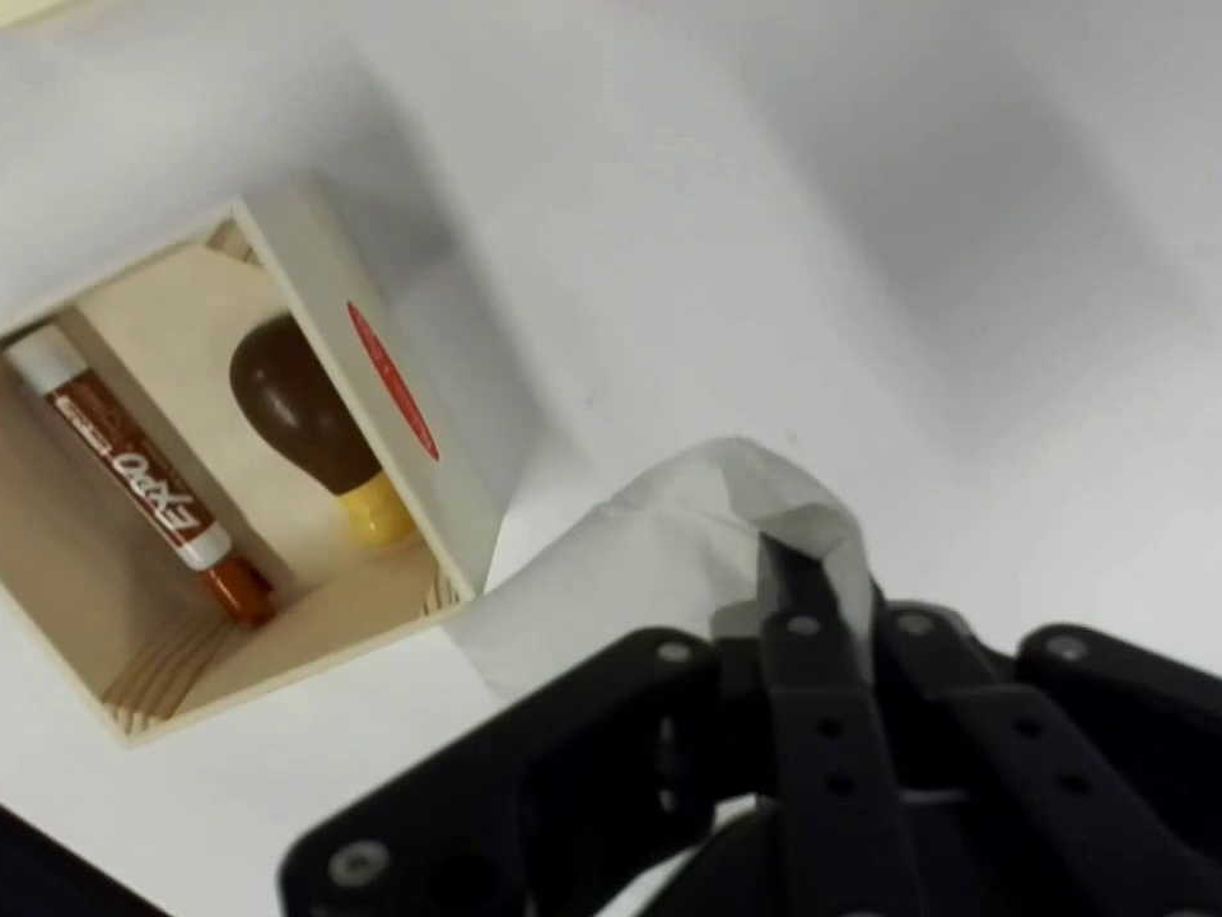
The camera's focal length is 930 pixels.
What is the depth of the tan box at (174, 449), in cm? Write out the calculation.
Real size ≈ 14.9 cm
Opposite edges: (85, 286), (299, 678)
Apparent size = √((299 − 85)² + (678 − 286)²) = 447 px
Distance = focal length × real size ÷ apparent size = 930 × 14.9 ÷ 447 = 31.0 cm
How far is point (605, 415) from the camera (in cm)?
32.7
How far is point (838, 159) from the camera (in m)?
0.294
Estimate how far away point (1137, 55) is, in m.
0.284
